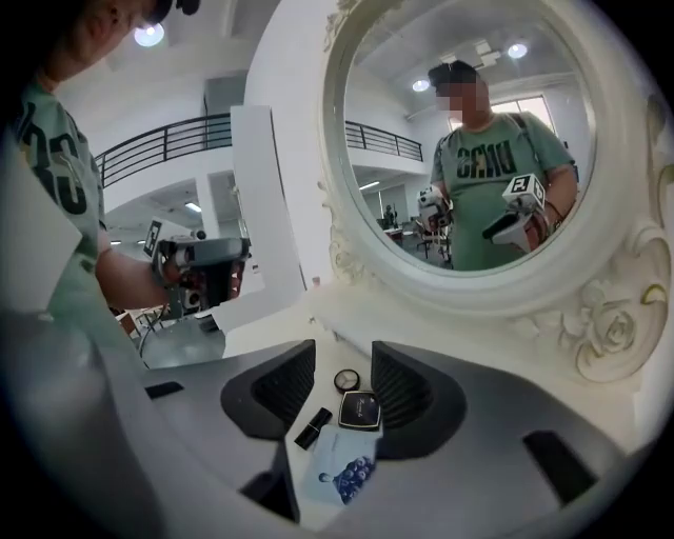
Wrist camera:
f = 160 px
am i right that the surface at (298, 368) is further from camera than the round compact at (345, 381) Nope
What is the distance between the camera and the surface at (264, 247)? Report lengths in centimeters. 87.6 cm
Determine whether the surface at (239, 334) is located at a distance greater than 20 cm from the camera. Yep
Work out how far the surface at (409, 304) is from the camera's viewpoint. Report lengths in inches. 11.5 in
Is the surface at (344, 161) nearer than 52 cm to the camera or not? Yep
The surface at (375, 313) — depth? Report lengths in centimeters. 33.5 cm
